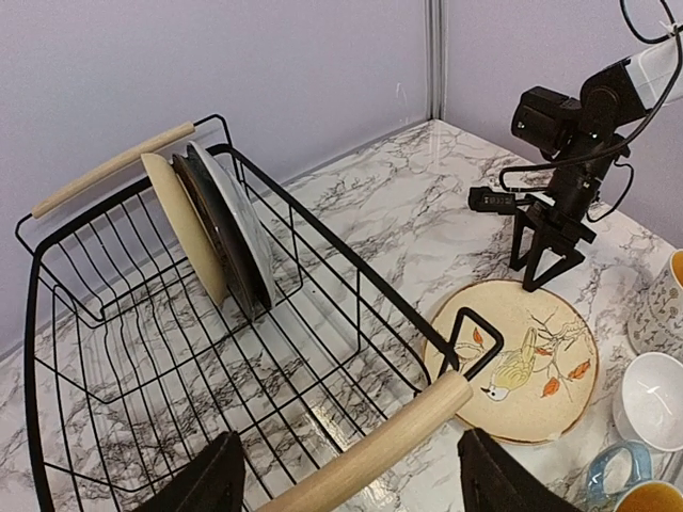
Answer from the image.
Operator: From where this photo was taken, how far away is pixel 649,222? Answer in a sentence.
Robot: It's about 18.6 in away.
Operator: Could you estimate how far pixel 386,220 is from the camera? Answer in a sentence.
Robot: The camera is 21.4 in from pixel 386,220.
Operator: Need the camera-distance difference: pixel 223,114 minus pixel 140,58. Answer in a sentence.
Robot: It's 5.1 in farther away.
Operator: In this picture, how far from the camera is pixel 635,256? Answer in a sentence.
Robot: It's roughly 17.1 in from the lens.
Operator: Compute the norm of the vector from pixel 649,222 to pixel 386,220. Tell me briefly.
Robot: Looks like 18.5 in.
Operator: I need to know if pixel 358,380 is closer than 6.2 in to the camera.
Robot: no
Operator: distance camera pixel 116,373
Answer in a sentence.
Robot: The camera is 15.6 in from pixel 116,373.
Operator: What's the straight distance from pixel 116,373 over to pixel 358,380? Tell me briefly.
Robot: Best guess: 12.6 in.
